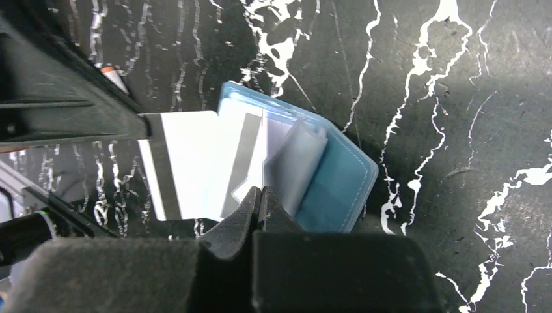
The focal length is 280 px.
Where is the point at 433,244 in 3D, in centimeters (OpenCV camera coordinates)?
(9.6, 5.2, 17.2)

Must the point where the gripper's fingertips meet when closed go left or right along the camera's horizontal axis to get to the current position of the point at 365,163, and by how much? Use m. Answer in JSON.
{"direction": "right", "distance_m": 0.063}

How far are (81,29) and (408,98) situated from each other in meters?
0.343

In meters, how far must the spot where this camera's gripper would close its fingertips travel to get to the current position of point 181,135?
0.081

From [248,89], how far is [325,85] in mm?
61

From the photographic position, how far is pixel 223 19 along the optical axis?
0.702ft

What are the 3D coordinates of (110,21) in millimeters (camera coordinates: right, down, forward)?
(-166, -138, 279)

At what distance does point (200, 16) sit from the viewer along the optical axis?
0.735 ft

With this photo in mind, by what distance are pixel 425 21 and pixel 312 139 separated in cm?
8.8

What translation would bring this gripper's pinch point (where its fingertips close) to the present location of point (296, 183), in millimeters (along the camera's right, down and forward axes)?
(21, -2, 34)

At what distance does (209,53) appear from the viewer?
8.93 inches

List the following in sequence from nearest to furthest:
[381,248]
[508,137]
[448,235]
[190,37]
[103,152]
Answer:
[381,248] → [508,137] → [448,235] → [190,37] → [103,152]

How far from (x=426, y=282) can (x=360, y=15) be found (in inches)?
6.75

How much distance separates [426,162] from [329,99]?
0.071 metres

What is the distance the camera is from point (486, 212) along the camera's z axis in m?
0.155

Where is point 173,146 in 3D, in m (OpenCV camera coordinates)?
(-0.072, -0.009, 0.197)

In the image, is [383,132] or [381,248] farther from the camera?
[383,132]

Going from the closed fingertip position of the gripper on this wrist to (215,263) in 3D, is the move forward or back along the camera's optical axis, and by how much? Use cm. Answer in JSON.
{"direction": "back", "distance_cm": 10.6}

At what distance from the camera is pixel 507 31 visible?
0.445 feet

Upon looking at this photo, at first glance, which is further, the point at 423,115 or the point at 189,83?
the point at 189,83

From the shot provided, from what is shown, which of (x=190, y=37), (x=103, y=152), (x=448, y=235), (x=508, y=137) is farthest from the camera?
(x=103, y=152)

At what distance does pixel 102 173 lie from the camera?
0.344 meters

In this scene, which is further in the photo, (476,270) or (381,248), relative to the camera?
(476,270)

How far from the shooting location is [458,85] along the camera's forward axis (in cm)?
15.0

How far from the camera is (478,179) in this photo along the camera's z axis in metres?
0.154

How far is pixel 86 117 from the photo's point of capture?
0.570 ft

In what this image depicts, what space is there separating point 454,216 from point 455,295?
5.1 centimetres
